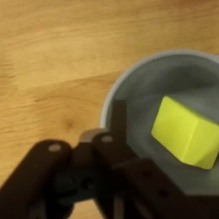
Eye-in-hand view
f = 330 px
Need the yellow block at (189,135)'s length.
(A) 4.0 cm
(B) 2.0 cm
(A)

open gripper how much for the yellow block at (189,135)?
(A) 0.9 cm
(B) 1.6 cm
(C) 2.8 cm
(C)

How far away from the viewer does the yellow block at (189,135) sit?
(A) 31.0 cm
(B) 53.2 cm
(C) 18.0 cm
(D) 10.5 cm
(C)

